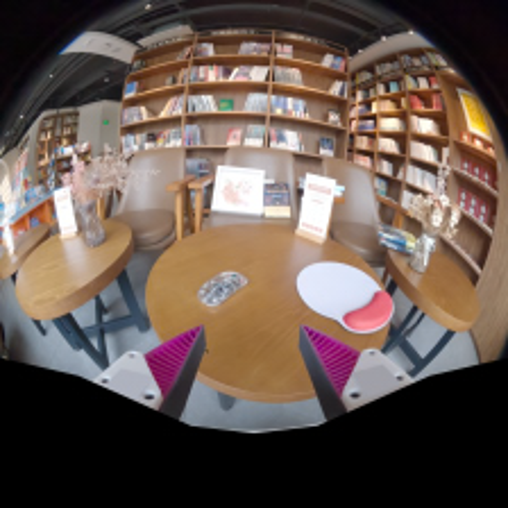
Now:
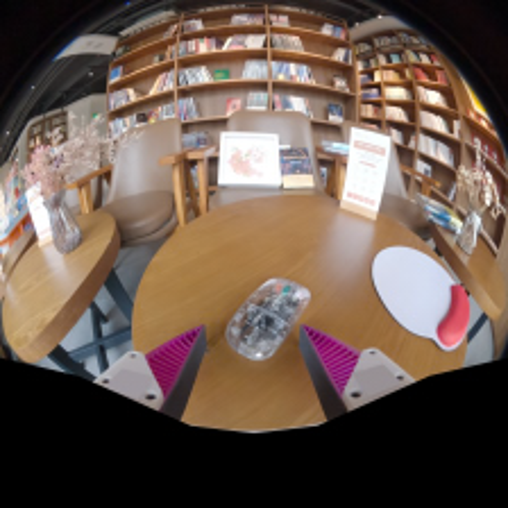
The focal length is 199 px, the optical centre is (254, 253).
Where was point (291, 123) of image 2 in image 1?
[277, 160]
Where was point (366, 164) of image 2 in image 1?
[316, 201]
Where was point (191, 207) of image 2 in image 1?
[188, 226]
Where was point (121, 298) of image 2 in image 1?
[127, 292]
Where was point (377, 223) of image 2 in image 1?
[324, 246]
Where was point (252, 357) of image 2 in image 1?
[209, 305]
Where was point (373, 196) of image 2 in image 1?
[321, 225]
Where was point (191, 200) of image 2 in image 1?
[188, 220]
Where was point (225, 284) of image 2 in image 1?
[202, 273]
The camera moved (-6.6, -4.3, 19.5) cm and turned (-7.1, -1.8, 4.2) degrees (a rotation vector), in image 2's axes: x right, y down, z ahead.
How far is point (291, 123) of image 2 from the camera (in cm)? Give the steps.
Match in image 1: (277, 160)
Lens distortion: too large to triangulate
Estimated depth ≈ 89.6 cm
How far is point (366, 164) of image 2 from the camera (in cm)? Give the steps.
Match in image 1: (316, 201)
Lens distortion: too large to triangulate
Estimated depth ≈ 39.4 cm
